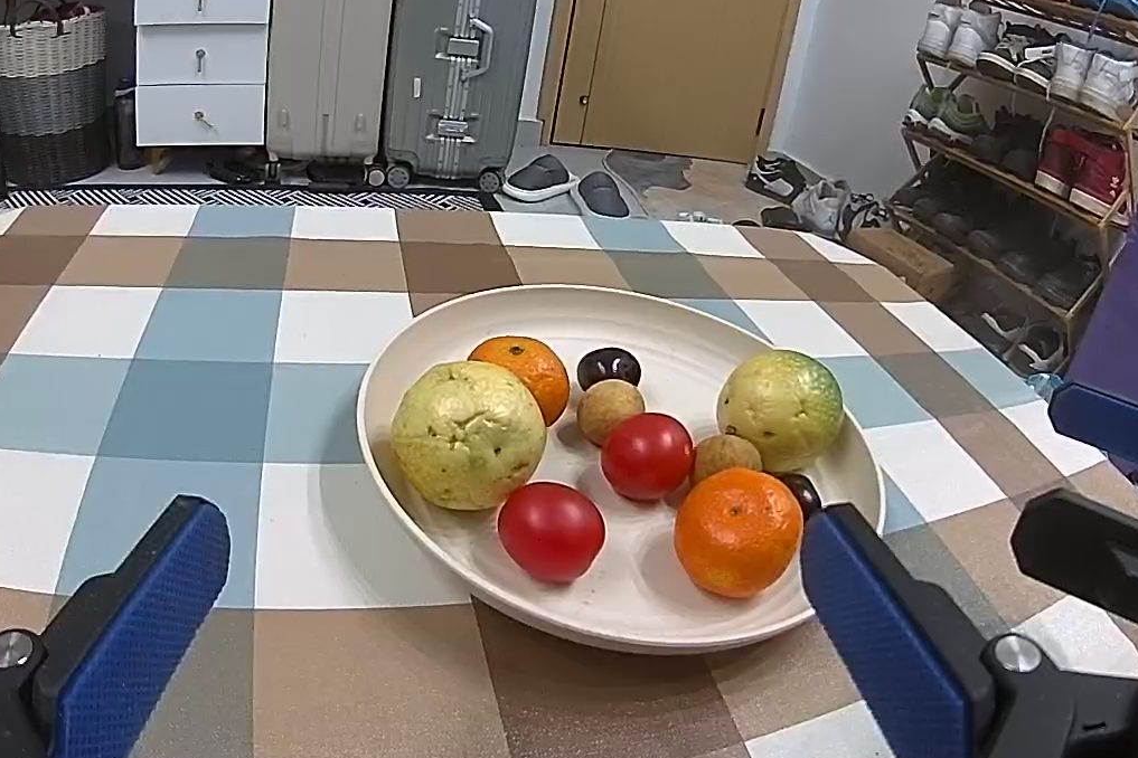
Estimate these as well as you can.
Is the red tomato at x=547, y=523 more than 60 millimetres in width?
no

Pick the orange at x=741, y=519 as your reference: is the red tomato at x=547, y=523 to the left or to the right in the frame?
left

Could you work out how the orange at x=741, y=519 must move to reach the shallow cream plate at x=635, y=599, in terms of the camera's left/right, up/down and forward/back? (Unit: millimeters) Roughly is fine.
left by 35 millimetres / down by 31 millimetres / forward by 7 millimetres

